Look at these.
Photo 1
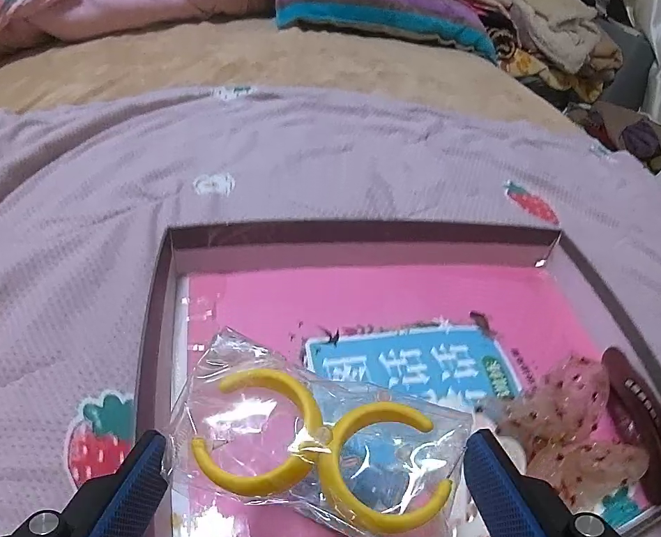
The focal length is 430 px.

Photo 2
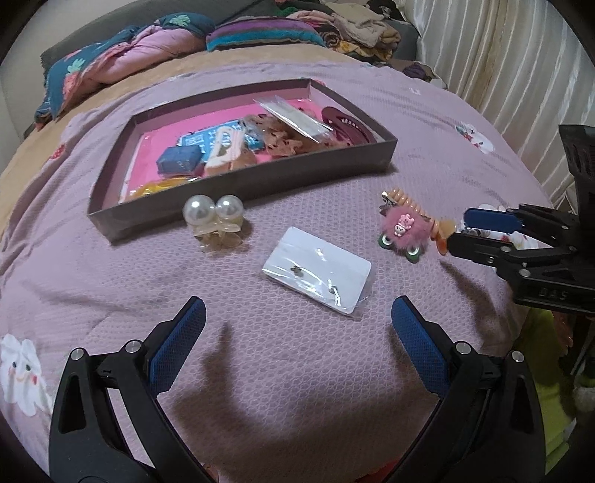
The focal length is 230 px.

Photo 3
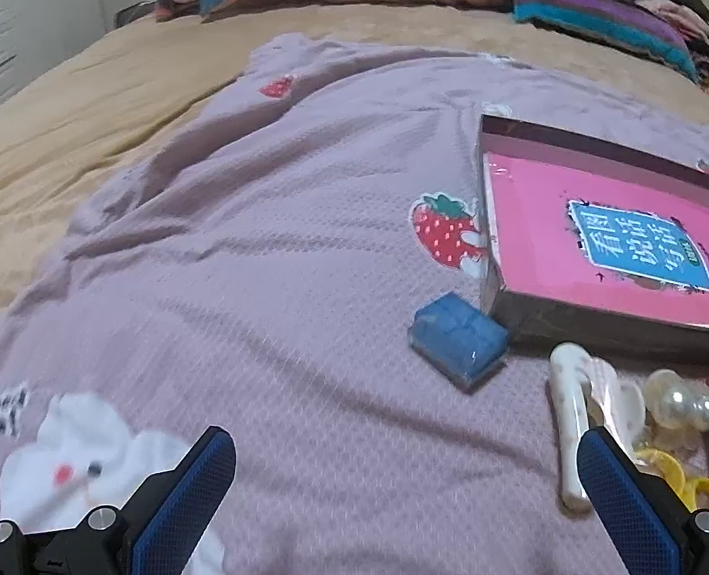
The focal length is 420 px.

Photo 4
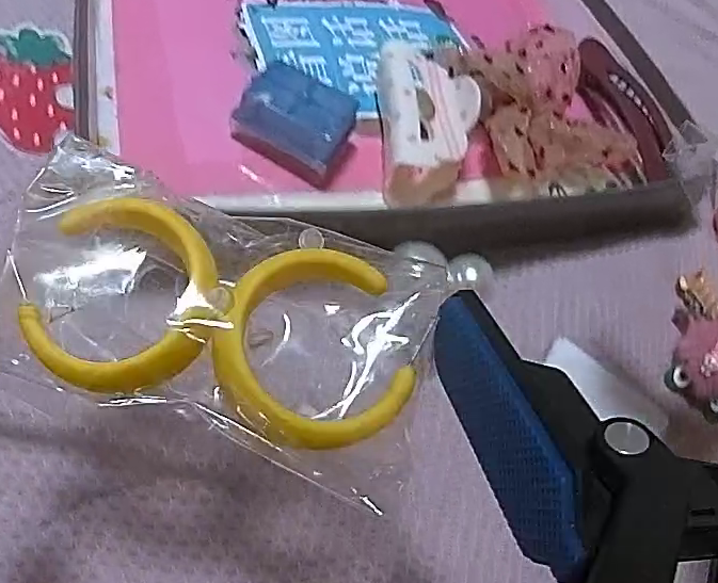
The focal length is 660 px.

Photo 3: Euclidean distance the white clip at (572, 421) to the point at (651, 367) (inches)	3.6
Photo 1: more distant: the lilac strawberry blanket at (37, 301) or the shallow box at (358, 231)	shallow box
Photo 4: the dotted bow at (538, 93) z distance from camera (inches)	11.9
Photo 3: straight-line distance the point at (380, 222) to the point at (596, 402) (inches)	7.0
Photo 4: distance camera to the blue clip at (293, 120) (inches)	9.6
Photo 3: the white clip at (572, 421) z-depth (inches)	6.2
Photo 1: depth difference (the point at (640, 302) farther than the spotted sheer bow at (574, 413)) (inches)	4.9
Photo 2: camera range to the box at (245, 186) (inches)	7.0
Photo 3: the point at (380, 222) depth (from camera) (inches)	10.9
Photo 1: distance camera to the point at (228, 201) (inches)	12.8
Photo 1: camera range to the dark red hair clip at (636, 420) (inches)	8.1
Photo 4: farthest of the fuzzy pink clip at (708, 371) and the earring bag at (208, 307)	fuzzy pink clip
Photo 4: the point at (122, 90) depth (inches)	10.0
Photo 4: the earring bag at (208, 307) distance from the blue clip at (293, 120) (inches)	6.0
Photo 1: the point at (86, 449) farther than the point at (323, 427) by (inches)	2.6
